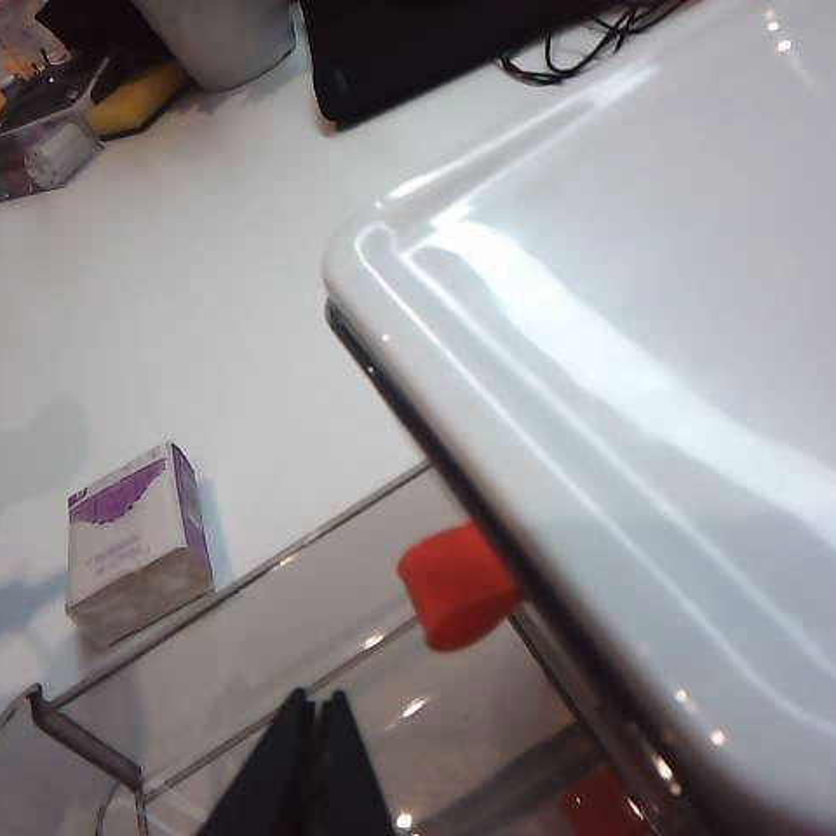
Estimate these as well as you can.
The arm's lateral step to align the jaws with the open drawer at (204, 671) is 65 mm to the left.
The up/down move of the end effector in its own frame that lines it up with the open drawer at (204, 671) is 155 mm down.
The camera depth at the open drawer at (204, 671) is 297 mm.
